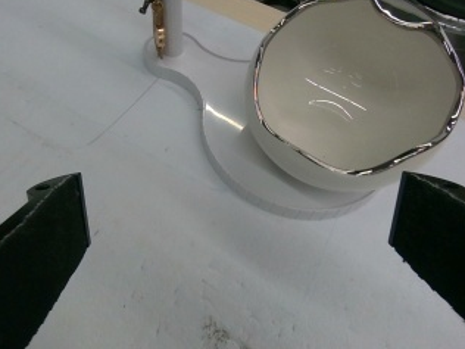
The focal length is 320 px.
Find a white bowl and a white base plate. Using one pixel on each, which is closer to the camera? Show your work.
White bowl: pixel (355, 90), depth ≈ 24.5 cm
White base plate: pixel (208, 72), depth ≈ 30.3 cm
Depths: 24.5 < 30.3
Closer: white bowl
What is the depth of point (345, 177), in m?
0.190
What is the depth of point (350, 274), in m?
0.225
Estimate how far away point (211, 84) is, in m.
0.294
